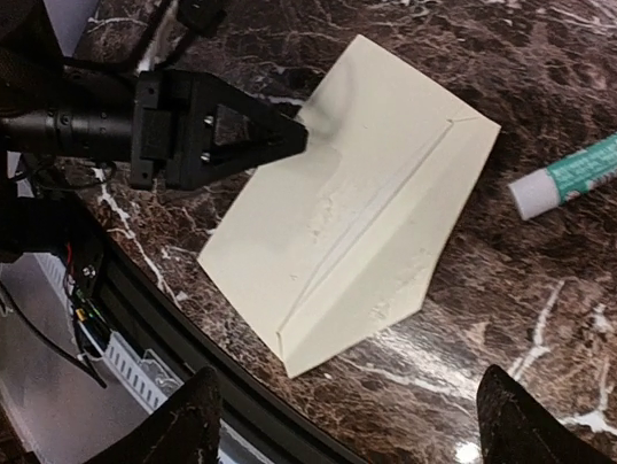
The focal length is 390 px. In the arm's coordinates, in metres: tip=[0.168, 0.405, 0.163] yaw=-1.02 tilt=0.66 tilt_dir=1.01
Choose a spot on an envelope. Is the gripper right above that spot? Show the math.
Envelope: at (325, 252)
Spot straight below the gripper: (429, 302)
Offset right in the image ≈ -0.069 m
Offset up in the image ≈ 0.032 m
Image right, in the arm's axes = (cos(yaw), sin(yaw)) = (cos(-1.02), sin(-1.02)) = (0.523, -0.852)
Image up, in the arm's axes = (-sin(yaw), cos(yaw)) = (0.852, 0.523)
Move = offset right × image right + offset up × image up = -0.069 × (0.523, -0.852) + 0.032 × (0.852, 0.523) = (-0.009, 0.076) m
Target = tip + move = (0.168, 0.405) + (-0.009, 0.076) = (0.159, 0.481) m
Length of the move = √((-0.009)² + 0.076²) = 0.077 m
Lined up (within 0.02 m)? 0.077 ≥ 0.02, so no
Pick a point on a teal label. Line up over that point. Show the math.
Teal label: at (590, 168)
Spot straight below the gripper: (429, 302)
Offset right in the image ≈ 0.098 m
Offset up in the image ≈ 0.075 m
Image right, in the arm's axes = (cos(yaw), sin(yaw)) = (cos(-1.02), sin(-1.02)) = (0.523, -0.852)
Image up, in the arm's axes = (-sin(yaw), cos(yaw)) = (0.852, 0.523)
Move = offset right × image right + offset up × image up = 0.098 × (0.523, -0.852) + 0.075 × (0.852, 0.523) = (0.115, -0.044) m
Target = tip + move = (0.168, 0.405) + (0.115, -0.044) = (0.283, 0.361) m
Length of the move = √(0.115² + (-0.044)²) = 0.123 m
Lined up already (within 0.02 m)? 0.123 ≥ 0.02, so no
